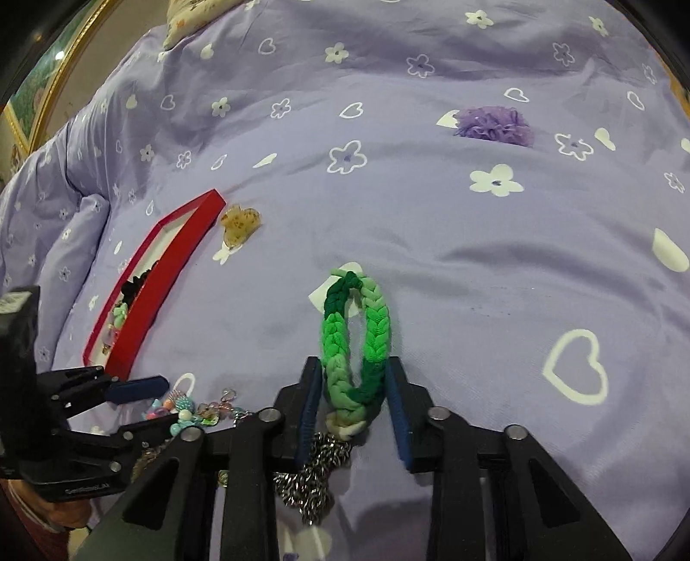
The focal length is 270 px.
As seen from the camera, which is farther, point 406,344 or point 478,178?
point 478,178

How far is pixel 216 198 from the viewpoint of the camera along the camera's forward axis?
29.7 cm

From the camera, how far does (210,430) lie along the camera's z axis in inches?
5.28

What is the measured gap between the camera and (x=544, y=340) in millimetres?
100

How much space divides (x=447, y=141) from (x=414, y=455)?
23.6 cm

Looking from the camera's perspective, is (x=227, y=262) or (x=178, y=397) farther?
(x=227, y=262)

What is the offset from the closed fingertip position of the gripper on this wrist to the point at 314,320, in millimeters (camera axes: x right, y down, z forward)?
(-23, -22, 29)

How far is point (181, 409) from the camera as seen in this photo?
0.462 ft

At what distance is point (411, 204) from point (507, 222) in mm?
70

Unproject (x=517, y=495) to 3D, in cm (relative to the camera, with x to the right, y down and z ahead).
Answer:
(4.2, 5.0, 4.3)

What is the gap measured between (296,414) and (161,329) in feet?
0.710

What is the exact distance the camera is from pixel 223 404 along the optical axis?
0.142m

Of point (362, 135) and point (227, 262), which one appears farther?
point (362, 135)

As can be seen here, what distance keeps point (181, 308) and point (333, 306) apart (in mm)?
173

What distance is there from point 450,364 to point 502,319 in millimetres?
35

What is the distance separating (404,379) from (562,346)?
0.257 ft

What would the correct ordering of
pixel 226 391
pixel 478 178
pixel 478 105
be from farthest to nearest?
pixel 478 105 > pixel 478 178 > pixel 226 391

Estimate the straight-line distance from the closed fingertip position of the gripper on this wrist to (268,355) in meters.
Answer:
0.058

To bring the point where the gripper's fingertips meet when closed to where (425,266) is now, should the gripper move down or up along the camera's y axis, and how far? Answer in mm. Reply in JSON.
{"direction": "up", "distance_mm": 54}

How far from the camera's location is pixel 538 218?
13.5 centimetres

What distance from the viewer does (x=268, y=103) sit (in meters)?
0.372

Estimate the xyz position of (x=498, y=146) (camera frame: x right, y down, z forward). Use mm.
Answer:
(124, -125, 171)

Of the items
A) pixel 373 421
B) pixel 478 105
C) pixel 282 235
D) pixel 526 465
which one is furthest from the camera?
pixel 478 105

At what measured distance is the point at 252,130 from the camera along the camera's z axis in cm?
38.5

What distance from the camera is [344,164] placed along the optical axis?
9.51 inches

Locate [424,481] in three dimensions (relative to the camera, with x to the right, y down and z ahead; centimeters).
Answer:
(3.0, 7.5, 8.6)

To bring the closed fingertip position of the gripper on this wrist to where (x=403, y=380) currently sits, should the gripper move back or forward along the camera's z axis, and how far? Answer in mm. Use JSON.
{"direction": "back", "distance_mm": 30}
